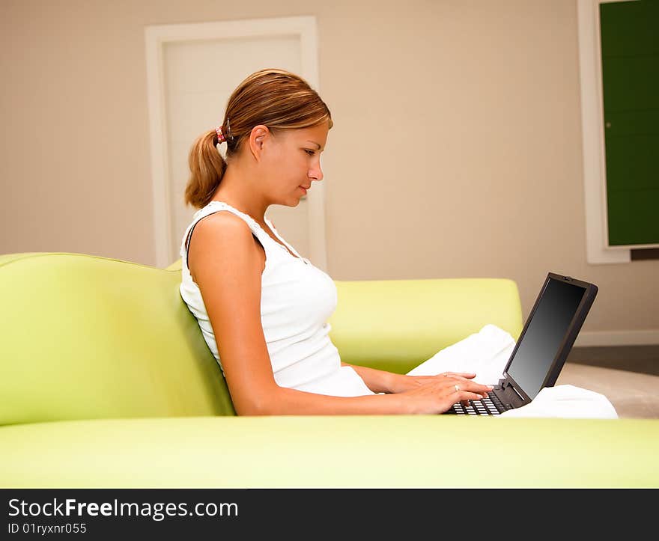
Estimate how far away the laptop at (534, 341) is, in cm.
144.8
